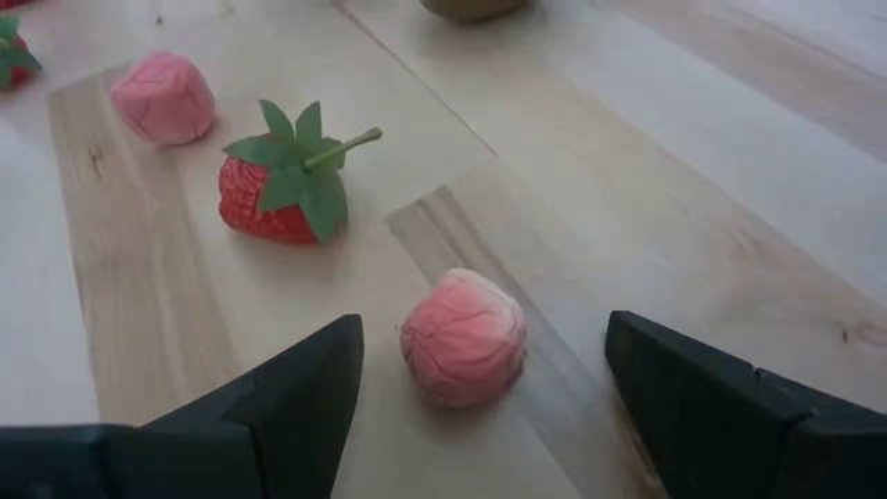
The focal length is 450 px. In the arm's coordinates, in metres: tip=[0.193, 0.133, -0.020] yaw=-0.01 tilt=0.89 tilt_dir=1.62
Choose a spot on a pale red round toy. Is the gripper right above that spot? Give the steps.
Pale red round toy: at (464, 337)
Spot straight below the gripper: (488, 329)
Gap right in the picture ≈ -0.006 m
Gap up in the picture ≈ -0.006 m
Picture right, in the arm's axes = (cos(yaw), sin(yaw)) = (cos(-0.01), sin(-0.01)) = (1.000, -0.010)
Picture up, in the arm's axes = (-sin(yaw), cos(yaw)) = (0.010, 1.000)
Move = gap right × picture right + gap up × picture up = -0.006 × (1.000, -0.010) + (-0.006) × (0.010, 1.000) = (-0.006, -0.006) m
Target = tip + move = (0.193, 0.133) + (-0.006, -0.006) = (0.187, 0.127) m
Length of the move = √((-0.006)² + (-0.006)²) = 0.008 m
Lined up (within 0.02 m)? 0.008 < 0.02, so yes
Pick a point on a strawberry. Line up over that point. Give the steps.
Strawberry: at (284, 196)
Spot straight below the gripper: (488, 329)
Gap right in the picture ≈ -0.052 m
Gap up in the picture ≈ 0.034 m
Picture right, in the arm's axes = (cos(yaw), sin(yaw)) = (cos(-0.01), sin(-0.01)) = (1.000, -0.010)
Picture up, in the arm's axes = (-sin(yaw), cos(yaw)) = (0.010, 1.000)
Move = gap right × picture right + gap up × picture up = -0.052 × (1.000, -0.010) + 0.034 × (0.010, 1.000) = (-0.052, 0.035) m
Target = tip + move = (0.193, 0.133) + (-0.052, 0.035) = (0.141, 0.168) m
Length of the move = √((-0.052)² + 0.035²) = 0.063 m
Lined up already (within 0.02 m)? 0.063 ≥ 0.02, so no
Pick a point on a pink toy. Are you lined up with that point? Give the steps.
Pink toy: at (164, 97)
Spot straight below the gripper: (488, 329)
Gap right in the picture ≈ -0.105 m
Gap up in the picture ≈ 0.082 m
Picture right, in the arm's axes = (cos(yaw), sin(yaw)) = (cos(-0.01), sin(-0.01)) = (1.000, -0.010)
Picture up, in the arm's axes = (-sin(yaw), cos(yaw)) = (0.010, 1.000)
Move = gap right × picture right + gap up × picture up = -0.105 × (1.000, -0.010) + 0.082 × (0.010, 1.000) = (-0.104, 0.083) m
Target = tip + move = (0.193, 0.133) + (-0.104, 0.083) = (0.089, 0.216) m
Length of the move = √((-0.104)² + 0.083²) = 0.133 m
Lined up (within 0.02 m)? 0.133 ≥ 0.02, so no
